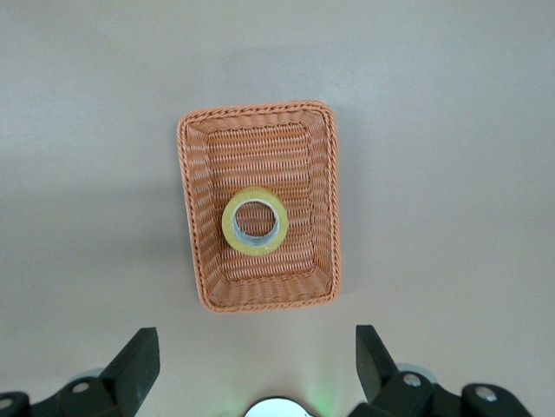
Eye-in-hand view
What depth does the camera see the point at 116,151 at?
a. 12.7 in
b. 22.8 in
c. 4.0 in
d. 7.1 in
b
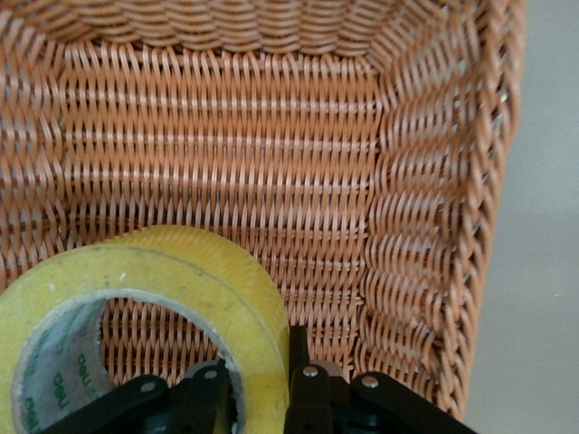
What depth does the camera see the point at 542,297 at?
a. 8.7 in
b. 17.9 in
a
